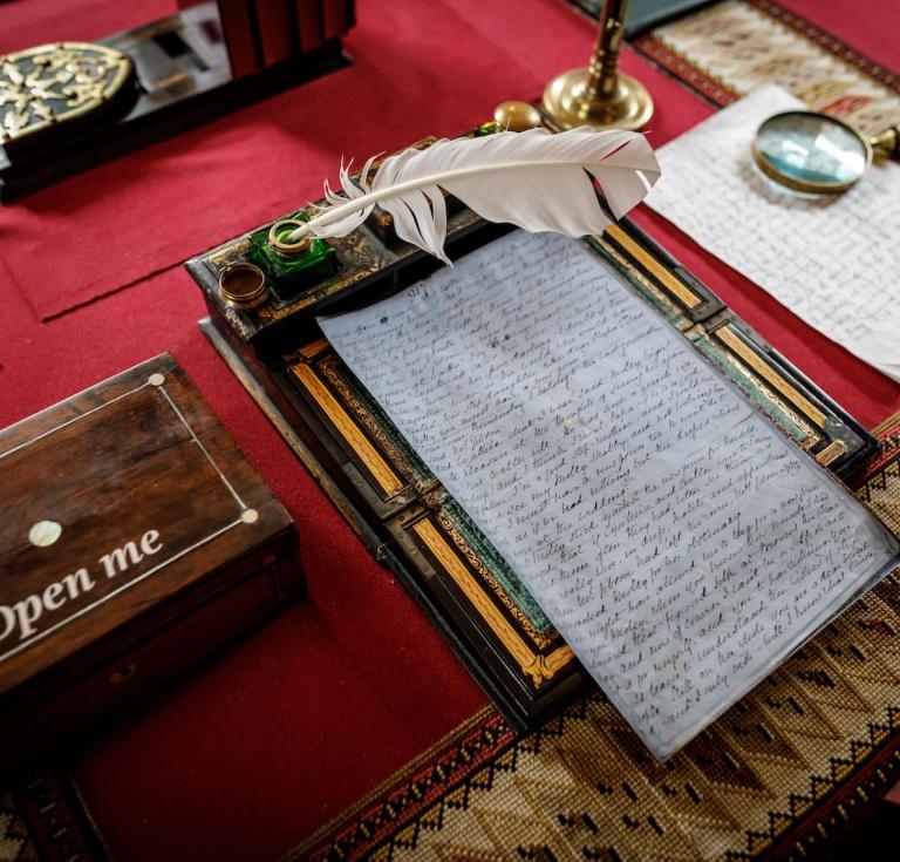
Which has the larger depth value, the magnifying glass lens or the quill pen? the magnifying glass lens
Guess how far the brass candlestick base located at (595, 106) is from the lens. 914 millimeters
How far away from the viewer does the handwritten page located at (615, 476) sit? 689 millimeters
